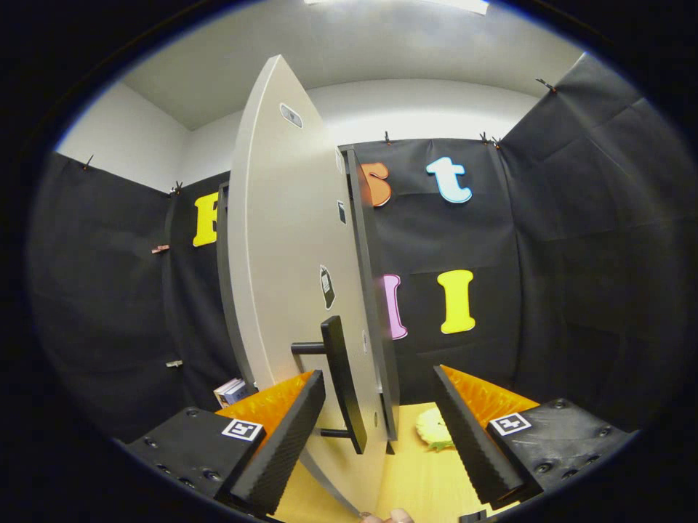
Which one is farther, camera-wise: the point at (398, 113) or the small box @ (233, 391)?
point at (398, 113)
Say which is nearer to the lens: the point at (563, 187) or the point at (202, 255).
point at (563, 187)
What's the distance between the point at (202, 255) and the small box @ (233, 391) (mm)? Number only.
755
